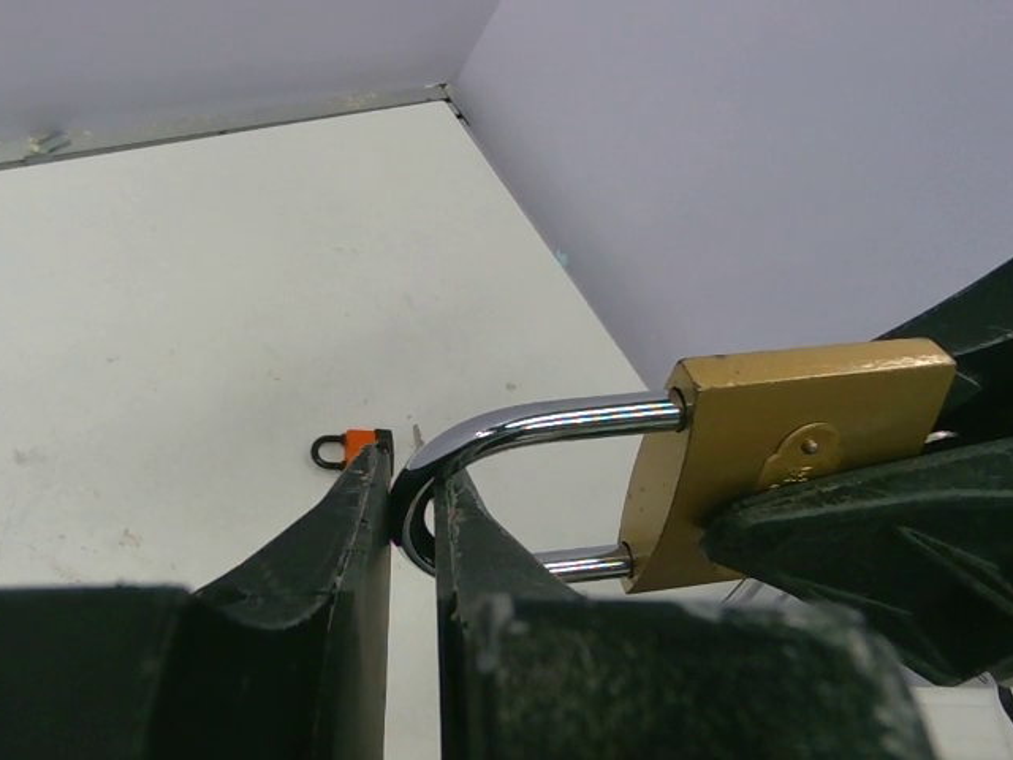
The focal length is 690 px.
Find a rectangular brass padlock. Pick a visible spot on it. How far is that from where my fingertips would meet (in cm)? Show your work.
Where the fingertips would meet: at (420, 466), depth ≈ 14.9 cm
Rectangular brass padlock: at (804, 412), depth ≈ 12.3 cm
Forward = object depth − fingertip depth = 12.3 − 14.9 = -2.6 cm
Right of the fingertips ≈ 7.0 cm
Down from the fingertips ≈ -1.3 cm
Straight-line distance = √(forward² + right² + down²) = √((-2.6)² + 7.0² + (-1.3)²) = 7.6 cm
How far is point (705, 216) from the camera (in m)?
0.758
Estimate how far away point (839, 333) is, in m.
0.696
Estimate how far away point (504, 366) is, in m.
0.752
